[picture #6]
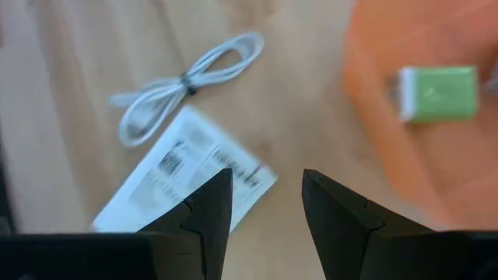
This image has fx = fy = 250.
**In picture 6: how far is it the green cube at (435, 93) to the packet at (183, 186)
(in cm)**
About 16.7 centimetres.

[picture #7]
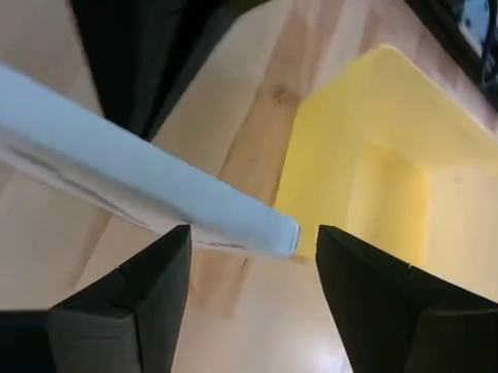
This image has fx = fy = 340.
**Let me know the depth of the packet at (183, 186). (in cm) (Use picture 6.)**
About 17.8 centimetres.

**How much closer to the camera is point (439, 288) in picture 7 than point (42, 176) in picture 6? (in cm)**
15.0 centimetres.

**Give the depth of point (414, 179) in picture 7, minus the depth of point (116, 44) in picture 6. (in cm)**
8.0 centimetres.

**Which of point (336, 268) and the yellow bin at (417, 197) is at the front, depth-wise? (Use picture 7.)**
Point (336, 268).

